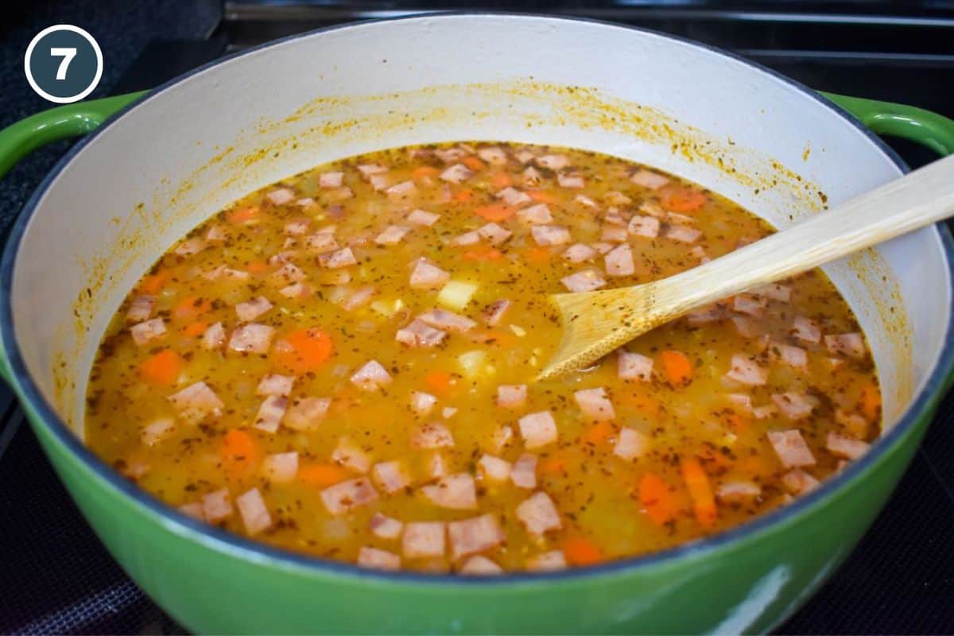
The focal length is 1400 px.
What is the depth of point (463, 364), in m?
0.477
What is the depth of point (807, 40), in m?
0.633
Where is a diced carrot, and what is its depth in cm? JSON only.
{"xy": [699, 492], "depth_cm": 43.8}
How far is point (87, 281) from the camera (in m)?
0.490
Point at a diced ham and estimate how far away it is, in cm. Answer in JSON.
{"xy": [447, 320], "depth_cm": 49.3}
